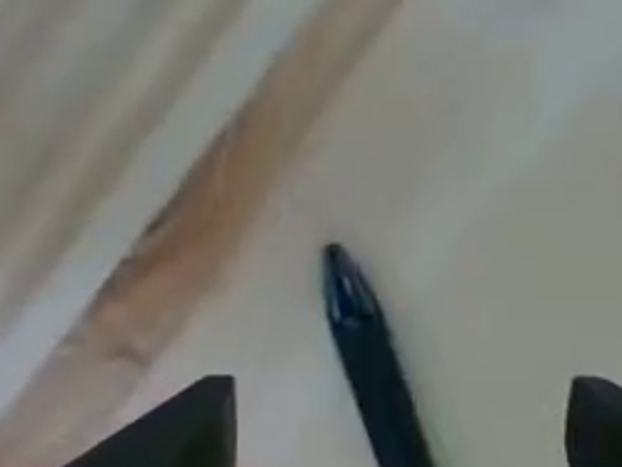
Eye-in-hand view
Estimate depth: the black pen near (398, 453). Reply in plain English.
The black pen near (398, 453) is at a depth of 6.0 inches.
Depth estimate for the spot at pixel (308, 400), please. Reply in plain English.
From the lens, the spot at pixel (308, 400) is about 6.0 inches away.
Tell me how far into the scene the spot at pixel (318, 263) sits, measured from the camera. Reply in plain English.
The z-distance from the camera to the spot at pixel (318, 263) is 5.7 inches.
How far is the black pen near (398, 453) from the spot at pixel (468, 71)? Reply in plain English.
The real-world distance between the black pen near (398, 453) and the spot at pixel (468, 71) is approximately 2.8 inches.
